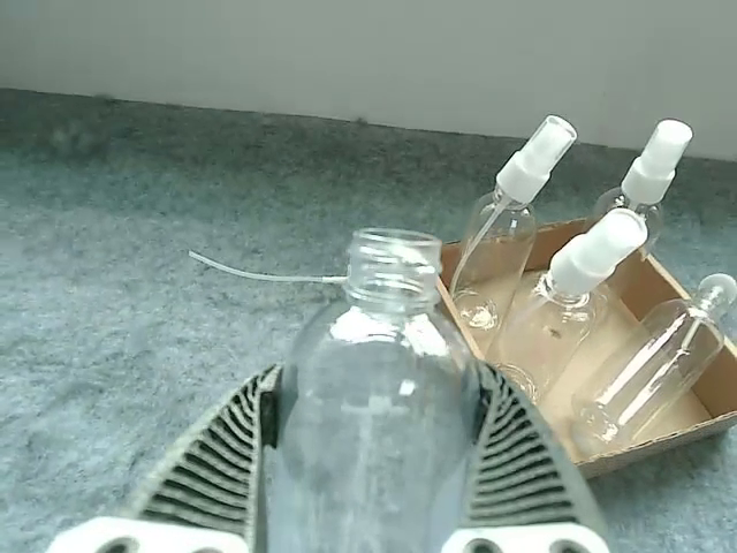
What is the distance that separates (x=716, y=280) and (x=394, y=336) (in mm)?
347

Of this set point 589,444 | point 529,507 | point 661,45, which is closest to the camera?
point 529,507

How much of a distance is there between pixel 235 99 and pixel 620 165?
0.376 metres

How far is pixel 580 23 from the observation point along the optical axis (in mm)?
435

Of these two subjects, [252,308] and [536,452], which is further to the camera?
[252,308]

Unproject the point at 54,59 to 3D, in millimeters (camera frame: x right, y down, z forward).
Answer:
(-306, -204, 486)

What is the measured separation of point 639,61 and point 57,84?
1.780 feet

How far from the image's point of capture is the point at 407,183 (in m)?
0.454

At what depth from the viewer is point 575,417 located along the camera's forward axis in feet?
1.024

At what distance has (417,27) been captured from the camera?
1.468 ft

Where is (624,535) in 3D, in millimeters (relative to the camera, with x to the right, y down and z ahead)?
(127, 134, 271)

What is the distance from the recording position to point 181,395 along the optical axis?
0.301m

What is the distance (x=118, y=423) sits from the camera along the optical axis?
28.7 centimetres

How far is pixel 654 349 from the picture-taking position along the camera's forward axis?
29.3 centimetres

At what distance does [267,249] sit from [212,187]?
3.44 inches

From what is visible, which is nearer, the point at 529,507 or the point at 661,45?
the point at 529,507

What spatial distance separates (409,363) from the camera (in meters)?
0.107
